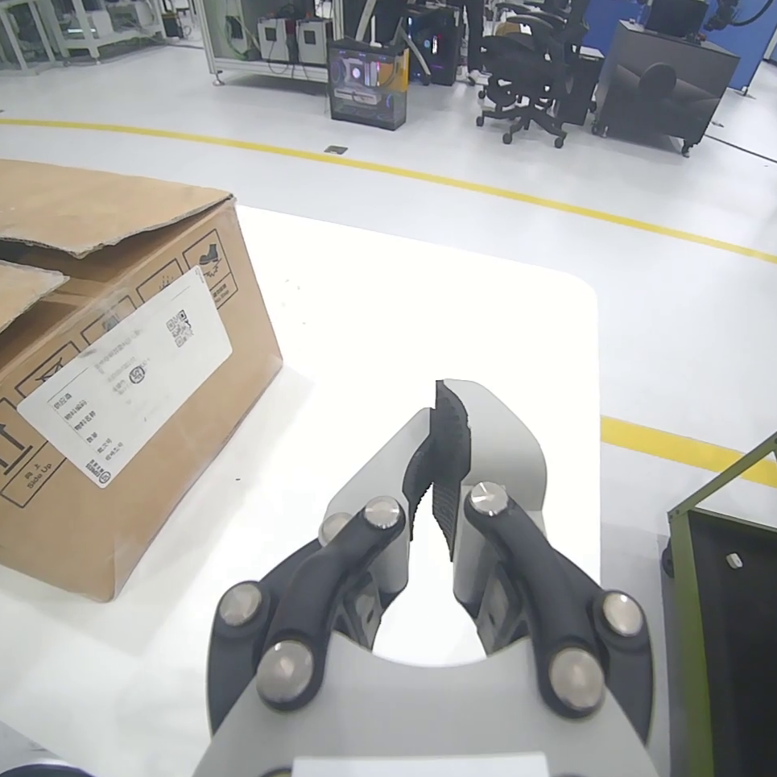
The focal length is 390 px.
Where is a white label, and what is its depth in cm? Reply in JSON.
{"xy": [97, 408], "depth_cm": 20.2}
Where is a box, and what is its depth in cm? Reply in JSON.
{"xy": [109, 344], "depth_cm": 19.9}
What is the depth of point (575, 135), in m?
2.78
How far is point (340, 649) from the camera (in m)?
0.06
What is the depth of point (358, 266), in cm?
49.7
